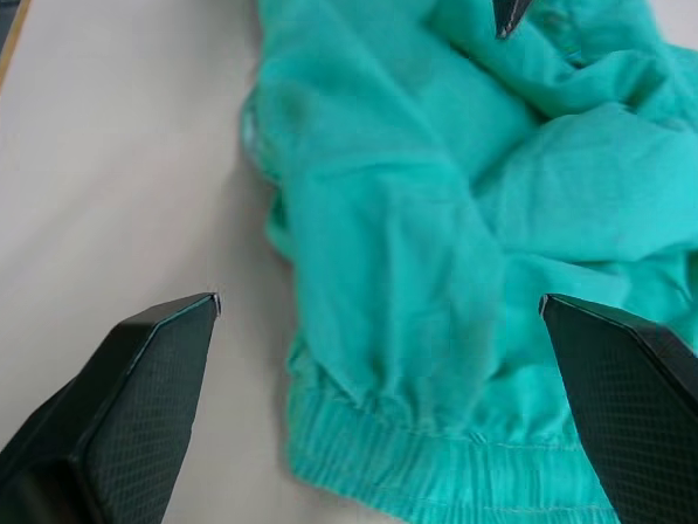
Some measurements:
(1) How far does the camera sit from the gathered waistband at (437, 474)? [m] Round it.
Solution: 0.12 m
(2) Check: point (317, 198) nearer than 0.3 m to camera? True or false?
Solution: True
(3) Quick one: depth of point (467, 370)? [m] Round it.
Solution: 0.12 m
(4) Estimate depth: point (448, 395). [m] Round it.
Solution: 0.12 m
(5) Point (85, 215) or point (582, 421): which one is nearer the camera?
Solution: Point (582, 421)
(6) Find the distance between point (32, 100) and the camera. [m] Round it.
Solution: 0.17 m
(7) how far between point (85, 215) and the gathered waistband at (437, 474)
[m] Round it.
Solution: 0.14 m
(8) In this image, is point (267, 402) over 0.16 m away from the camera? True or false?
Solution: False
